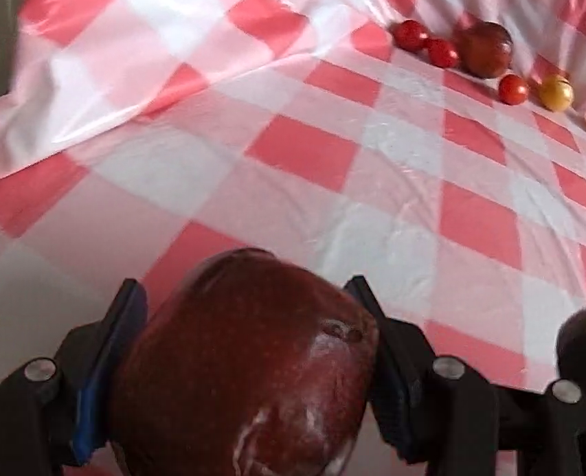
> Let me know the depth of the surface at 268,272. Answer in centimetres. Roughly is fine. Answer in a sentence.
The surface at 268,272 is at a depth of 9 centimetres.
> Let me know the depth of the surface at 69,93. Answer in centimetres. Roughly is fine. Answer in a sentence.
The surface at 69,93 is at a depth of 17 centimetres.
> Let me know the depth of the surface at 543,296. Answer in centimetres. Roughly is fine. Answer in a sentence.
The surface at 543,296 is at a depth of 21 centimetres.
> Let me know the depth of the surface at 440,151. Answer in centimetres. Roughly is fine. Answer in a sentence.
The surface at 440,151 is at a depth of 28 centimetres.
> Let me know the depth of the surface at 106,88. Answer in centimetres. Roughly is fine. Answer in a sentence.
The surface at 106,88 is at a depth of 19 centimetres.
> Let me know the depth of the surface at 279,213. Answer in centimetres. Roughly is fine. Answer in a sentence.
The surface at 279,213 is at a depth of 20 centimetres.
